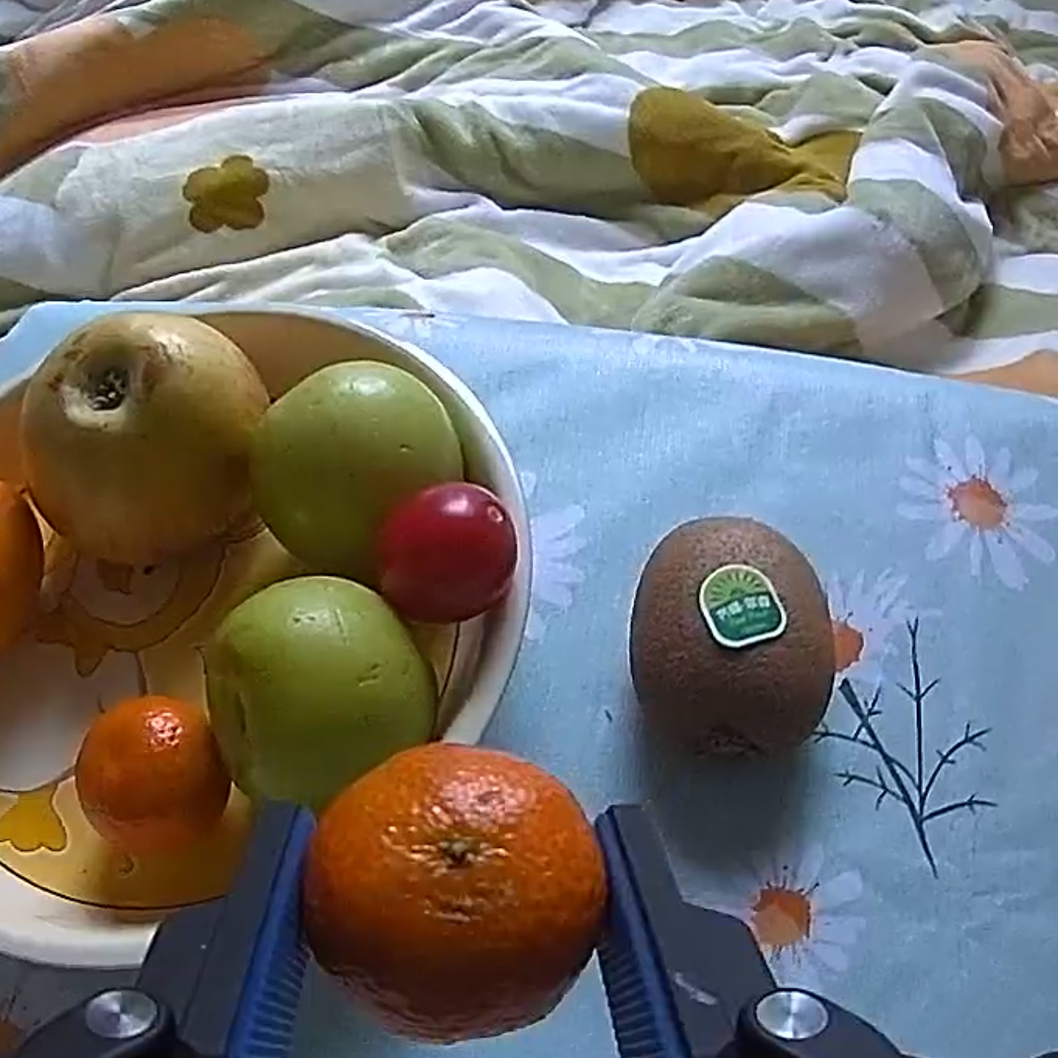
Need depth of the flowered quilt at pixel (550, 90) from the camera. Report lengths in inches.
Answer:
approx. 25.4in
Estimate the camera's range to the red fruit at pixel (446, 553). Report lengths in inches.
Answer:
approx. 8.0in
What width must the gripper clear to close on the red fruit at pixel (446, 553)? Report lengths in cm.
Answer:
approx. 3.0cm
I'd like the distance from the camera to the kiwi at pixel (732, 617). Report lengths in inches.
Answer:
approx. 8.1in
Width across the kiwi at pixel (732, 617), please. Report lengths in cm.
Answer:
approx. 4.7cm
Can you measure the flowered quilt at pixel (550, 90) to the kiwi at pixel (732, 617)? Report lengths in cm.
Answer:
approx. 58.5cm
